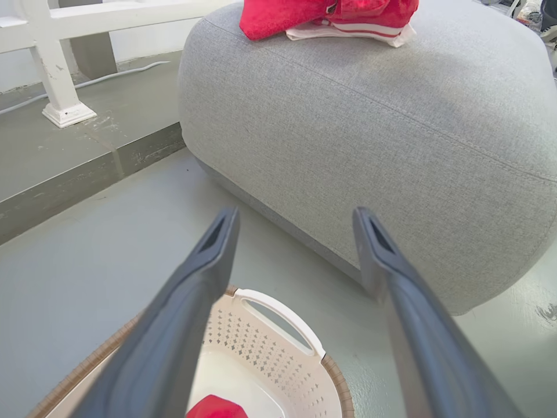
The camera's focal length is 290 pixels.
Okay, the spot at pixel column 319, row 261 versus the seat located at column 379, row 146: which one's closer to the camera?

seat located at column 379, row 146

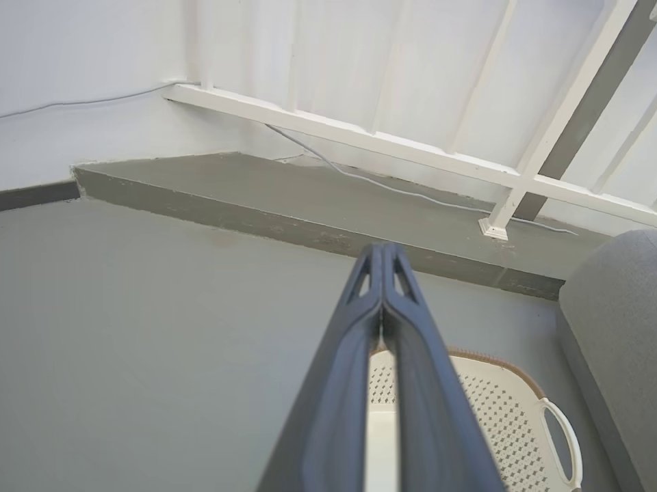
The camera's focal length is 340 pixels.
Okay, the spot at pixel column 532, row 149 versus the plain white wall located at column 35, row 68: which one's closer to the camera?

plain white wall located at column 35, row 68

